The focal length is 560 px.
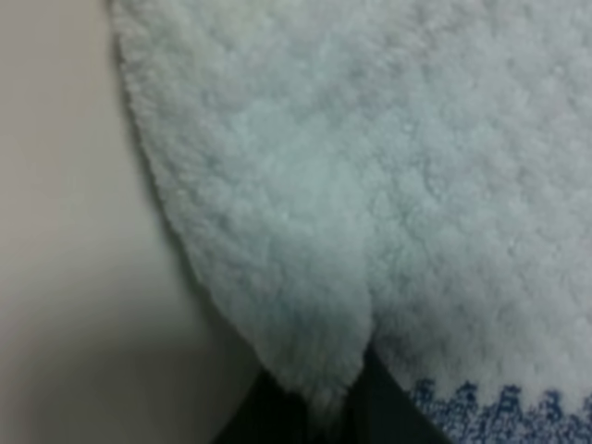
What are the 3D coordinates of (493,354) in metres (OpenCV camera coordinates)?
(0.039, 0.026, 0.114)

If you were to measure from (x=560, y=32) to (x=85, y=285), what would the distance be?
0.108 metres

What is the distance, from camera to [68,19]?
0.322 ft

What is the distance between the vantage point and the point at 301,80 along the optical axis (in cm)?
10.5

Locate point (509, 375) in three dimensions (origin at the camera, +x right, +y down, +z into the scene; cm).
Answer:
(4.2, 3.1, 11.4)

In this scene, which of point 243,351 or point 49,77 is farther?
point 243,351

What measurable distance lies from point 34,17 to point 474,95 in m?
0.083

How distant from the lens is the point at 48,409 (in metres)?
0.119

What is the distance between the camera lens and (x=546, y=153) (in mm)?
116

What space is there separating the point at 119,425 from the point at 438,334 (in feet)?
0.230

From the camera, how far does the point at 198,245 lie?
0.343 ft

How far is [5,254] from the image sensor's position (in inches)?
4.30

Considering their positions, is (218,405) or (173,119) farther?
(218,405)

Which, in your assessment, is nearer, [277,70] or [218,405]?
[277,70]

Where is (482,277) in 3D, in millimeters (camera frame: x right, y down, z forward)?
(37, 11, 114)

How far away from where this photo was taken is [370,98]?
0.110m

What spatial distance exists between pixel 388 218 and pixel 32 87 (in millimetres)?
69

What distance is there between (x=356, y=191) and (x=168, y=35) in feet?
0.145

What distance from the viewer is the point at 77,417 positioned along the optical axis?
120 mm

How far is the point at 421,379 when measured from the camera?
0.111m
